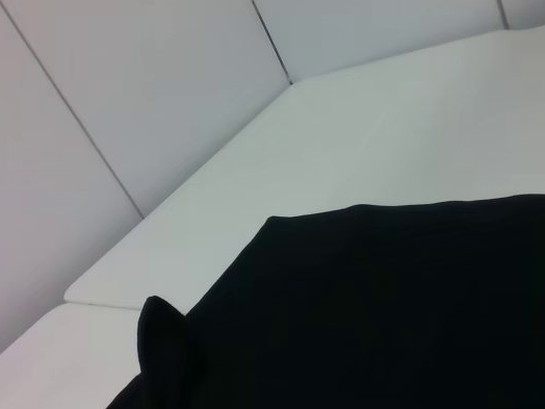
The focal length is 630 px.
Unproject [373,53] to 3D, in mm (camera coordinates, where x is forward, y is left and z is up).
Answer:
(994, -161, 239)

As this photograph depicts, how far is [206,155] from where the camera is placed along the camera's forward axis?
1010 mm

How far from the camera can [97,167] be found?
2.908 ft

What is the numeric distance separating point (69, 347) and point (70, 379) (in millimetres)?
64

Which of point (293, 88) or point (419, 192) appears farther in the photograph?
point (293, 88)

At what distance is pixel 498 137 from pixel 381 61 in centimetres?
40.2

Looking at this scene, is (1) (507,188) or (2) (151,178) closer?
(1) (507,188)

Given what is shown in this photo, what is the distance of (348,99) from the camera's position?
92.5cm

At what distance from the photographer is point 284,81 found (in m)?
1.11

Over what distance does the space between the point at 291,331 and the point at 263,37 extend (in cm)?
68.1

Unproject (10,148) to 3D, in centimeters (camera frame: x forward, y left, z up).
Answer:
(80.8, 32.7, 7.1)

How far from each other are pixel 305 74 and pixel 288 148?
27.2cm

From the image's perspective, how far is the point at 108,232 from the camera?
0.90 m

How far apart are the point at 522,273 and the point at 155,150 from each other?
2.059ft

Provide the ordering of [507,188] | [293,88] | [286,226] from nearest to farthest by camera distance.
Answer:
[507,188], [286,226], [293,88]

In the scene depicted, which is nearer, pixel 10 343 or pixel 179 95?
pixel 10 343

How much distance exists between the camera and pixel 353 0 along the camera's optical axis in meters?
0.95

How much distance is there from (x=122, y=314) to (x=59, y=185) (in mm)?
249

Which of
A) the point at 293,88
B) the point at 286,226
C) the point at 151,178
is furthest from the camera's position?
the point at 293,88

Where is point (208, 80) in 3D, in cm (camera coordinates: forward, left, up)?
(100.4, 10.1, 19.7)

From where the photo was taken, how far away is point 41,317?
2.766ft

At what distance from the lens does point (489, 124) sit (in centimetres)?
65.8

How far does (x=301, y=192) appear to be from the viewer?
0.74 m
